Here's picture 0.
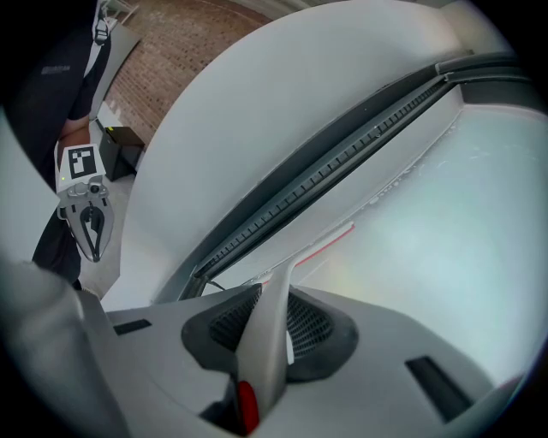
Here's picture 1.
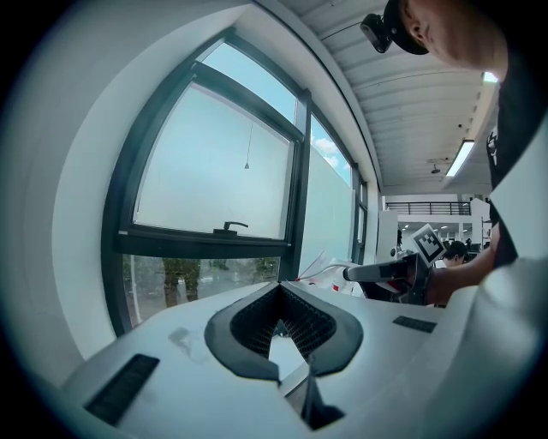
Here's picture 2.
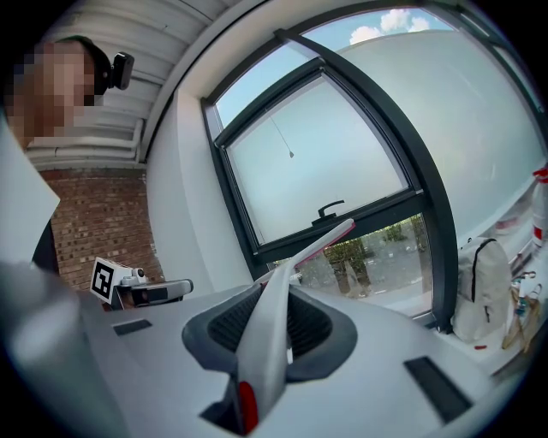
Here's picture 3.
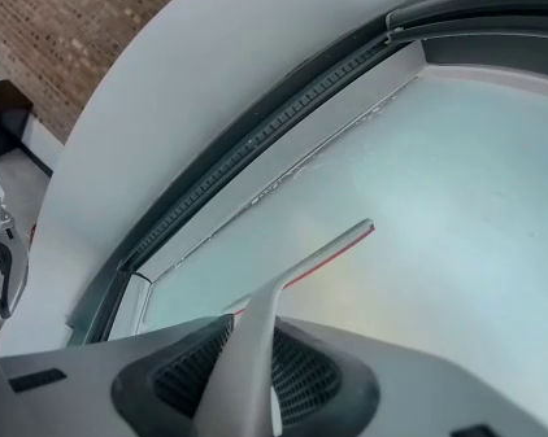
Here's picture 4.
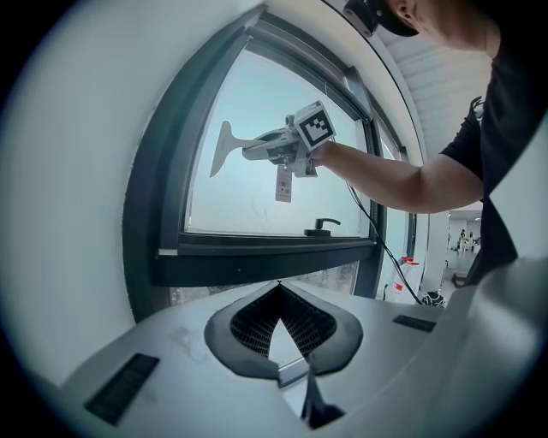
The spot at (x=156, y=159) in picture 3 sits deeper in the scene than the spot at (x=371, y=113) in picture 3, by 69 millimeters.
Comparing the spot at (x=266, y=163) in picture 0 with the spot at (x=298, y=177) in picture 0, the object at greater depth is the spot at (x=266, y=163) in picture 0.
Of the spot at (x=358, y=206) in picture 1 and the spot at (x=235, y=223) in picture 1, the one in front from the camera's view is the spot at (x=235, y=223) in picture 1.
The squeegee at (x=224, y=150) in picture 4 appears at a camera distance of 262 millimeters.
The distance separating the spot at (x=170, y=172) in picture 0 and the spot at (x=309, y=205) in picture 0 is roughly 301 millimeters.
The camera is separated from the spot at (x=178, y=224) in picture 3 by 351 millimeters.
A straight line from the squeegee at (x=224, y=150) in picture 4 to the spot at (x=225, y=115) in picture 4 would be 144 millimeters long.
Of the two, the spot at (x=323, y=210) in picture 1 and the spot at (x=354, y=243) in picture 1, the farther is the spot at (x=354, y=243) in picture 1.
